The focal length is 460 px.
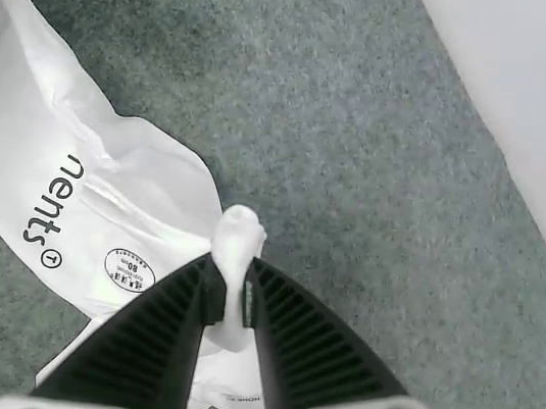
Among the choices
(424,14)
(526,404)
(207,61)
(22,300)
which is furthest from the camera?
(526,404)

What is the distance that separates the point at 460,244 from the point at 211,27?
0.279 metres

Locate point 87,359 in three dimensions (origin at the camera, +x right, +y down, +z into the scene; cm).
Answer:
(-3.6, 3.0, 8.9)

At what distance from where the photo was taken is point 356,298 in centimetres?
36.8

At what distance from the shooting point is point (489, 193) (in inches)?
16.76

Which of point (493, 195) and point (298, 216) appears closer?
point (298, 216)

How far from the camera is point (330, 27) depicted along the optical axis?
14.01 inches

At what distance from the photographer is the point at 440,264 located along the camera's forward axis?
40.3 cm

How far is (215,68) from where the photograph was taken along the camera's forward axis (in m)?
0.318

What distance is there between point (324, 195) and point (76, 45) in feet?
0.656

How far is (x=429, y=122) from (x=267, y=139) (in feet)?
0.501

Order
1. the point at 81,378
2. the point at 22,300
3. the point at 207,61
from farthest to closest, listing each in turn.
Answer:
the point at 207,61, the point at 22,300, the point at 81,378

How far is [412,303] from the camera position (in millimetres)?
390

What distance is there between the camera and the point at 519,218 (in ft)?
1.454

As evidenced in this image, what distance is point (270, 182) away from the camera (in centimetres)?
33.7

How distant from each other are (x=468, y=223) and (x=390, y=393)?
1.193ft

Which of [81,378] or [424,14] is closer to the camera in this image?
[81,378]

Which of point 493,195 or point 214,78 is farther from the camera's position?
point 493,195

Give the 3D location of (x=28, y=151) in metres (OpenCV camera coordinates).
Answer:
(-0.127, -0.028, 0.237)

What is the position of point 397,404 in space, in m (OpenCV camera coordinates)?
(0.021, 0.034, 0.080)

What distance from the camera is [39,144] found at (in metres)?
0.236

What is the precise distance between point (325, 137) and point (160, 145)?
0.132m

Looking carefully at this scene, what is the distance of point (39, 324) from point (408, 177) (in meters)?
0.293
